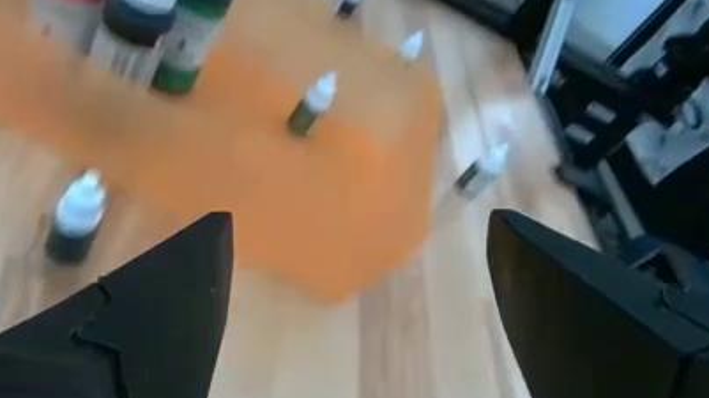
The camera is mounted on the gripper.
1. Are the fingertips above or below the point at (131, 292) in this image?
above
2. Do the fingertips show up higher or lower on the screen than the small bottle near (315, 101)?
lower
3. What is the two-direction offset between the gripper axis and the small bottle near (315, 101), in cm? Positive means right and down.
[-1.0, 5.6]
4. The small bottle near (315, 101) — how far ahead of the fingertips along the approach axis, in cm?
28.8
